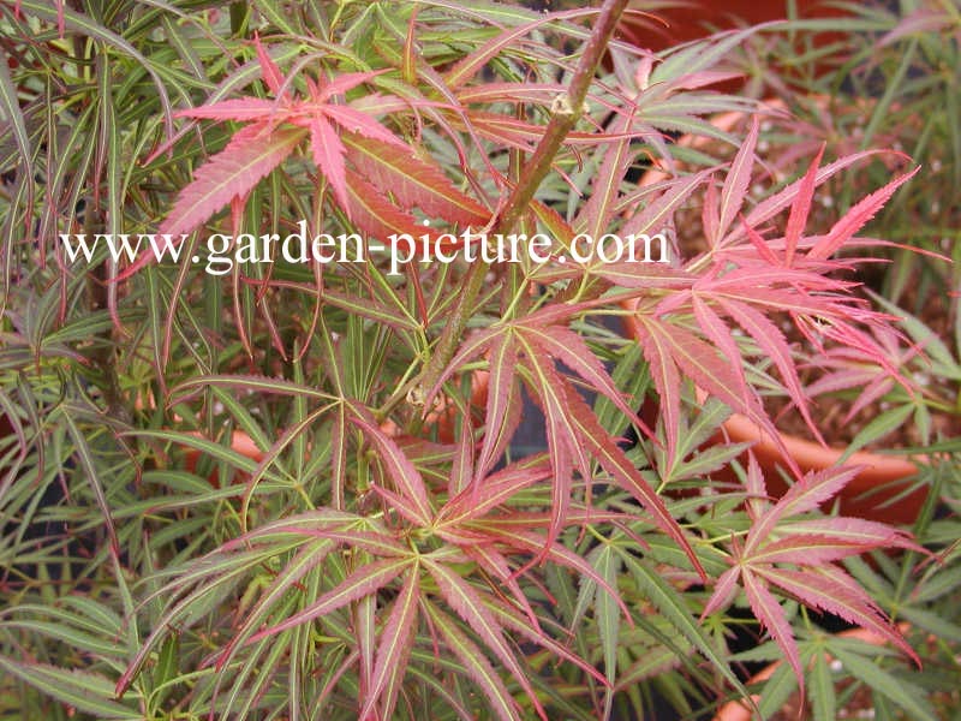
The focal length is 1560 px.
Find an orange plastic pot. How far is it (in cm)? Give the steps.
Position in the image: (805, 453)
Opposite edges: (679, 139), (866, 518)
Apparent size = √((866 − 679)² + (518 − 139)²) = 423 px
Actual size ≈ 22.3 cm
Distance = focal length × actual size / apparent size = 1560 × 22.3 / 423 = 82.2 cm
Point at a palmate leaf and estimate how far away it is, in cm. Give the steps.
Position in the image: (805, 561)
Opposite edges: (750, 458), (915, 660)
Apparent size = √((915 − 750)² + (660 − 458)²) = 261 px
Actual size ≈ 8.3 cm
Distance = focal length × actual size / apparent size = 1560 × 8.3 / 261 = 49.6 cm
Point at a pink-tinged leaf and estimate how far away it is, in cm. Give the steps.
Position in the image: (556, 436)
Opposite edges: (532, 350), (559, 532)
Apparent size = √((559 − 532)² + (532 − 350)²) = 184 px
Actual size ≈ 4.9 cm
Distance = focal length × actual size / apparent size = 1560 × 4.9 / 184 = 41.5 cm
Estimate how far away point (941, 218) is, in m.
0.941
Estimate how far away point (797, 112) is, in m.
0.938
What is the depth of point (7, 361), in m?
0.515
